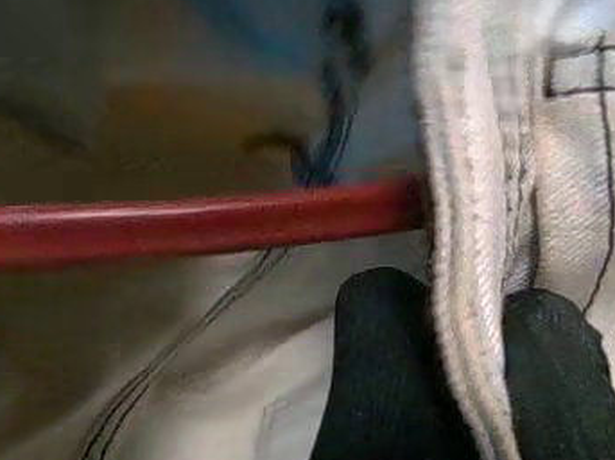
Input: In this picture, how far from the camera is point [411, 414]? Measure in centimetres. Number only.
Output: 6.3
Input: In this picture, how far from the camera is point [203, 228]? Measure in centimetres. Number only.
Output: 6.4
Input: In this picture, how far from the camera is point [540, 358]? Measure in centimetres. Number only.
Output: 6.6
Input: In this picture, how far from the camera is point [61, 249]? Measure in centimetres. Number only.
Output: 6.2
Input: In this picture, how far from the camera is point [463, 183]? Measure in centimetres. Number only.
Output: 6.5
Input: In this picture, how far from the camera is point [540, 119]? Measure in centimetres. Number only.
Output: 9.0
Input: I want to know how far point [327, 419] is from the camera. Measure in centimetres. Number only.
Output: 6.6
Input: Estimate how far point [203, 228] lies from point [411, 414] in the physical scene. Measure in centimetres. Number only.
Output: 2.4
